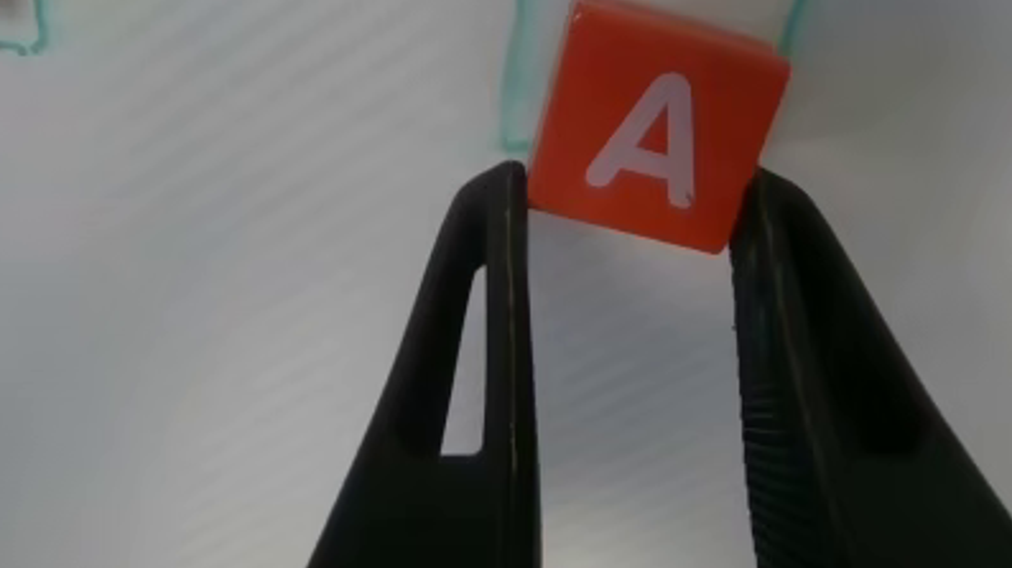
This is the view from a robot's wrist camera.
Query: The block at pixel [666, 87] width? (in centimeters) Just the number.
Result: 2.9
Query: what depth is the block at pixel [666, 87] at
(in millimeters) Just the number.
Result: 109
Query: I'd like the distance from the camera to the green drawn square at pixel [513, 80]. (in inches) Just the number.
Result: 5.1
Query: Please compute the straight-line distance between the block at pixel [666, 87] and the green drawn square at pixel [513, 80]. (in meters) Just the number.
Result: 0.029
